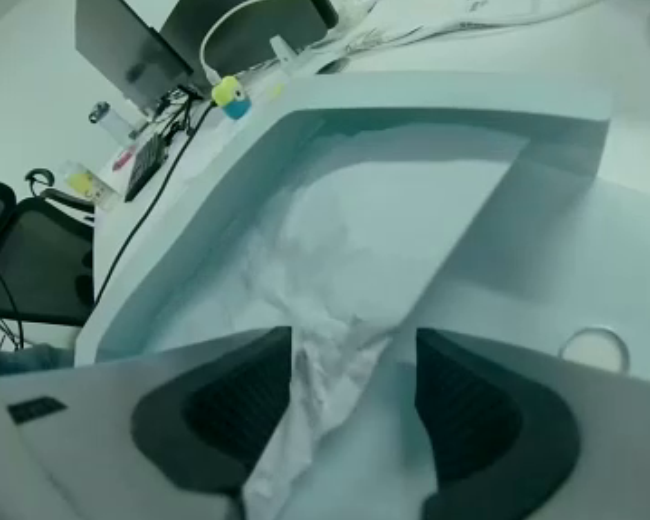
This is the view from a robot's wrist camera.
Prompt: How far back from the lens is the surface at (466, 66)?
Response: 18.0 cm.

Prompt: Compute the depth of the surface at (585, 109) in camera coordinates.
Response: 6.0 cm.

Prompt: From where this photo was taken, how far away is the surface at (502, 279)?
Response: 11.3 cm.

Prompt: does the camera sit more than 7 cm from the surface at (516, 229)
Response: Yep.

